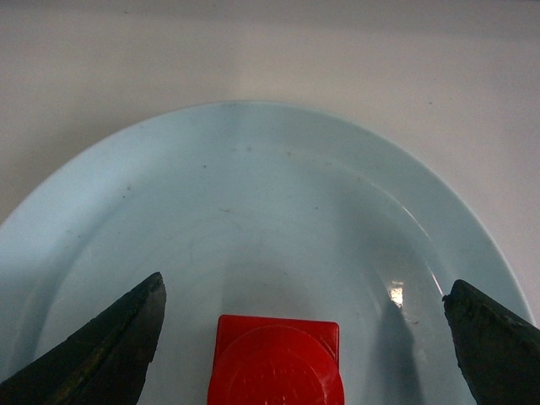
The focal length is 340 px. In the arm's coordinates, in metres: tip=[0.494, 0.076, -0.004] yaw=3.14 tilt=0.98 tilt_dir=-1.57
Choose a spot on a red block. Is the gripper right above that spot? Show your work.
Red block: at (278, 362)
Spot straight below the gripper: (304, 295)
Offset right in the image ≈ -0.008 m
Offset up in the image ≈ -0.022 m
Image right, in the arm's axes = (cos(yaw), sin(yaw)) = (cos(3.14), sin(3.14)) = (-1.000, 0.002)
Image up, in the arm's axes = (-sin(yaw), cos(yaw)) = (-0.002, -1.000)
Move = offset right * image right + offset up * image up = -0.008 * (-1.000, 0.002) + (-0.022) * (-0.002, -1.000) = (0.008, 0.022) m
Target = tip + move = (0.494, 0.076) + (0.008, 0.022) = (0.502, 0.098) m
Length of the move = sqrt(0.008^2 + 0.022^2) = 0.023 m
Lined up (within 0.02 m)? 0.023 >= 0.02, so no
